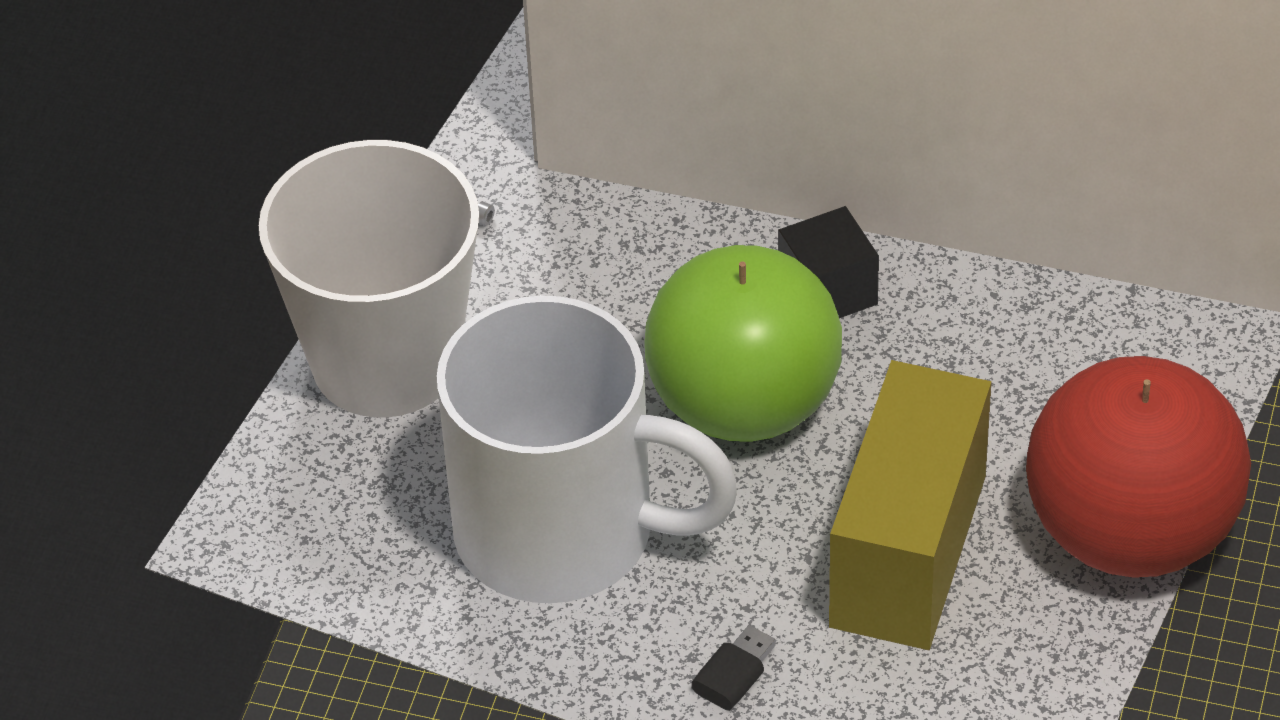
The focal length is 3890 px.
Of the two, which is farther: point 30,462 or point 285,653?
point 30,462

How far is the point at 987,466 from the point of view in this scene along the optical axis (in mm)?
1487

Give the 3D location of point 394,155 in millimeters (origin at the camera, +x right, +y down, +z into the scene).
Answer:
(-94, -79, 1496)

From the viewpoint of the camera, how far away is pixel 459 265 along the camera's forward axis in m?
1.456

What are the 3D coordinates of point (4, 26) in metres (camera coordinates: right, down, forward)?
(-0.448, -0.235, 2.743)

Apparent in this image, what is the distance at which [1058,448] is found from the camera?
1412 millimetres

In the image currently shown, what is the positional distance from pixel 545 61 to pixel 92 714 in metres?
0.919

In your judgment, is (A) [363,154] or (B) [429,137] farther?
(B) [429,137]

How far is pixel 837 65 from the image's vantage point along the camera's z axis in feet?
4.927

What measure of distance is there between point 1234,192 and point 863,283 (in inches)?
5.87

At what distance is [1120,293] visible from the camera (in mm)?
1543

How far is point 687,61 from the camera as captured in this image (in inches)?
60.00

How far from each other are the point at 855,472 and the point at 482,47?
133.9 centimetres

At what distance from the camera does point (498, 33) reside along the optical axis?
8.936 feet

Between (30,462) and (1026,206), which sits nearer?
(1026,206)

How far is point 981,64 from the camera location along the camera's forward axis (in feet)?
4.852
